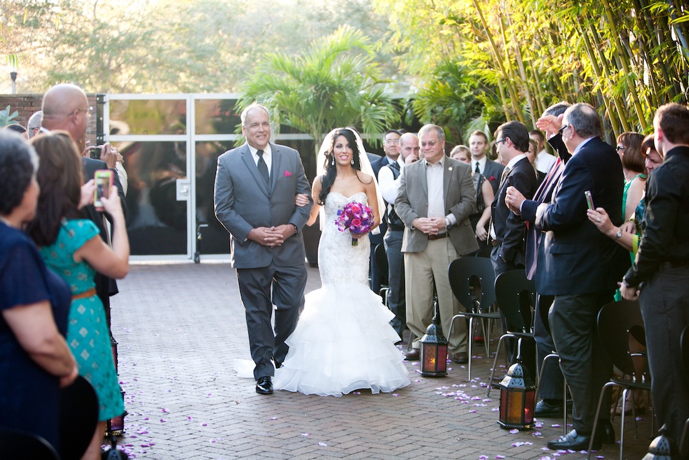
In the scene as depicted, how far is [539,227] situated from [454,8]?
7.53 meters

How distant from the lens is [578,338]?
5.27 m

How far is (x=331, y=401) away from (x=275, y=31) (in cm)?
3424

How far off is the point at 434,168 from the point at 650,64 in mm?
2450

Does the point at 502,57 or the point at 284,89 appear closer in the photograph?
the point at 502,57

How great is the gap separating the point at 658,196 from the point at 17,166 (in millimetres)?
3215

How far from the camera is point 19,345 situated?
9.53 ft

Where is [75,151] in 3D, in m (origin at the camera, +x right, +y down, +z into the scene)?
(-1.12, -0.33, 3.48)

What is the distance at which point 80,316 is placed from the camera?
3729mm

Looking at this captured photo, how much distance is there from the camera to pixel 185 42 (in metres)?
36.1

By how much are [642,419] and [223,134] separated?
13.7 m

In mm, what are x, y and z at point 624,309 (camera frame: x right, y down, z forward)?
(1659, 470, 4938)

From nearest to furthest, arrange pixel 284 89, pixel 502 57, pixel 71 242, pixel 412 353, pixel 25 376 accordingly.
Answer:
pixel 25 376 → pixel 71 242 → pixel 412 353 → pixel 502 57 → pixel 284 89

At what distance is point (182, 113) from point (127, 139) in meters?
1.30

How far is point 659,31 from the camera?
247 inches

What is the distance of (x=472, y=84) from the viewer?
45.0ft

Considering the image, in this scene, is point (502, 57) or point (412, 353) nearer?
point (412, 353)

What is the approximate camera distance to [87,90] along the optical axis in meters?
32.3

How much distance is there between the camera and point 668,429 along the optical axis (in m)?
4.52

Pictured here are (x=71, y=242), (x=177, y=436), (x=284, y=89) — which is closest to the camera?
(x=71, y=242)

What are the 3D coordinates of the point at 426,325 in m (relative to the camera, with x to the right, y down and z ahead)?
(0.82, 0.96, 8.39)

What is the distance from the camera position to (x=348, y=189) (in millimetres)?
7656

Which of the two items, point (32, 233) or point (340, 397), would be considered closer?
point (32, 233)
